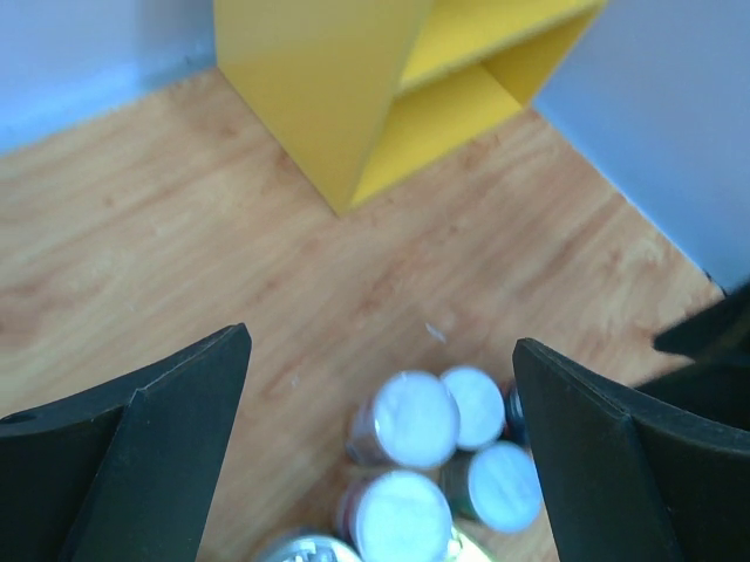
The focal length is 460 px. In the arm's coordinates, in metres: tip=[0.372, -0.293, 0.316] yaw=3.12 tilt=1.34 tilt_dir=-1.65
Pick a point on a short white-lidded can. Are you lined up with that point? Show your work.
Short white-lidded can: at (404, 426)
Spot straight below the gripper: (301, 447)
Offset right in the image: about 0.062 m
Offset up in the image: about 0.003 m
Image right, in the arm's axes = (cos(yaw), sin(yaw)) = (cos(3.12), sin(3.12)) = (-1.000, 0.022)
Image up, in the arm's axes = (-sin(yaw), cos(yaw)) = (-0.022, -1.000)
Move = offset right * image right + offset up * image up = 0.062 * (-1.000, 0.022) + 0.003 * (-0.022, -1.000) = (-0.062, -0.002) m
Goal = tip + move = (0.372, -0.293) + (-0.062, -0.002) = (0.310, -0.295) m
Length of the move = sqrt((-0.062)^2 + (-0.002)^2) = 0.062 m
Lined up (within 0.02 m)? 0.062 >= 0.02, so no
